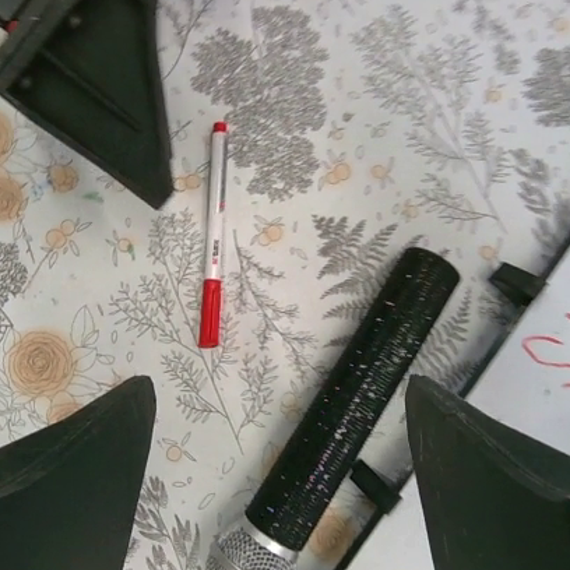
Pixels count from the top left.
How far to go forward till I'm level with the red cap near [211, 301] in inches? Something like 5.6 in.
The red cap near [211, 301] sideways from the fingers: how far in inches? Just about 1.7 in left.
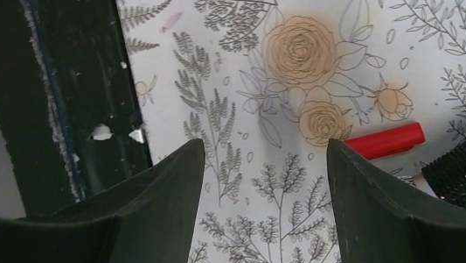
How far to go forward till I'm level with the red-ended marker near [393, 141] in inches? Something like 0.7 in.
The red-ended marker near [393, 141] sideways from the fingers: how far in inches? Just about 2.6 in right.
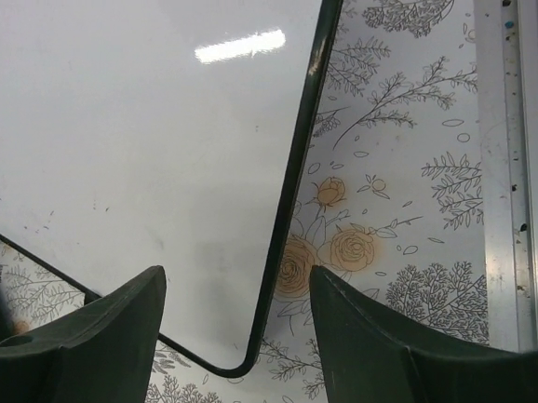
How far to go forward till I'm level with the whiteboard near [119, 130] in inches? Something like 2.7 in.
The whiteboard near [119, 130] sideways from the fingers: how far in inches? Just about 2.3 in left.
